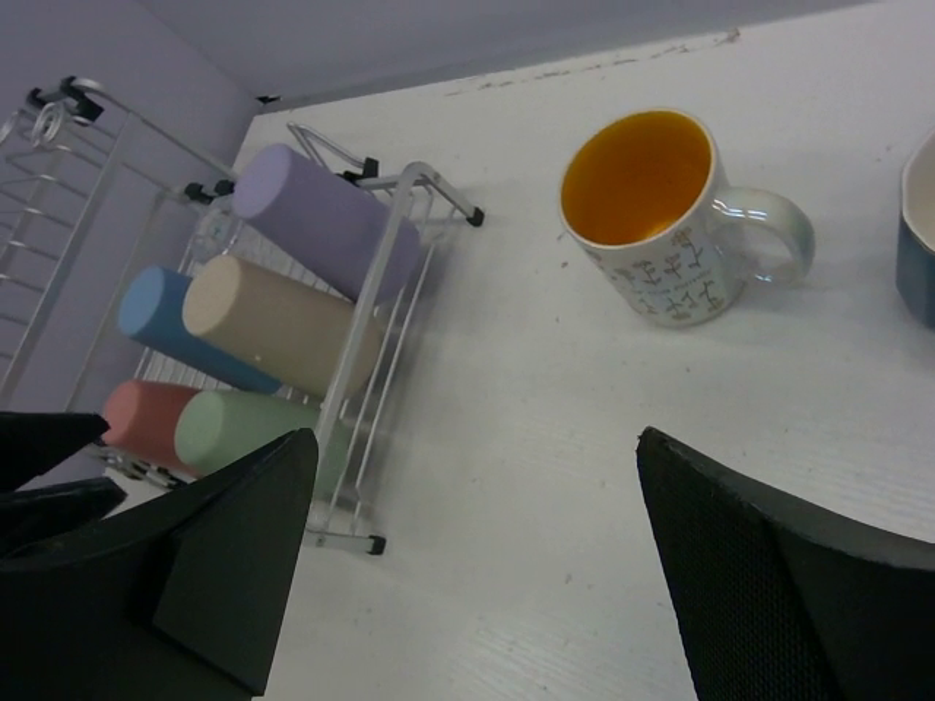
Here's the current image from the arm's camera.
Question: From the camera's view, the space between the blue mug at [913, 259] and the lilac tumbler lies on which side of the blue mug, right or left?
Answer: Left

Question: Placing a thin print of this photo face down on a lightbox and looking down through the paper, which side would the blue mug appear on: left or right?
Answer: Left

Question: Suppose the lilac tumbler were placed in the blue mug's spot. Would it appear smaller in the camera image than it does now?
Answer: No

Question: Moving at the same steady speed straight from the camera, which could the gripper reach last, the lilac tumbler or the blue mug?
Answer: The lilac tumbler

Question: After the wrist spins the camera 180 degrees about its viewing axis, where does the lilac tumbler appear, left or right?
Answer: Right

